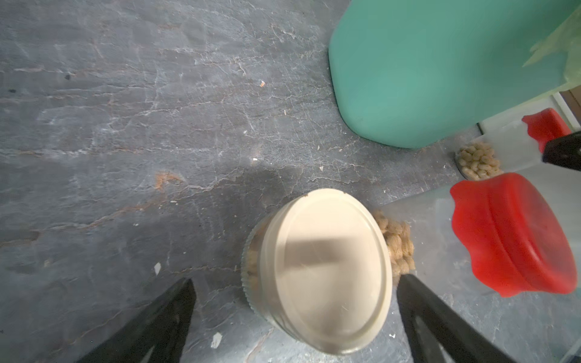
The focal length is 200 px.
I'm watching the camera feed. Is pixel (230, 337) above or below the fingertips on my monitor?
Below.
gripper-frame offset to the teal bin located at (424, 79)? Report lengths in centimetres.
Right 12.0 cm, up 7.8 cm, forward 14.0 cm.
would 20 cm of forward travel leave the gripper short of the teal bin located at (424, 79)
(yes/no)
No.
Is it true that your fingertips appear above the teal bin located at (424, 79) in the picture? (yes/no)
No.
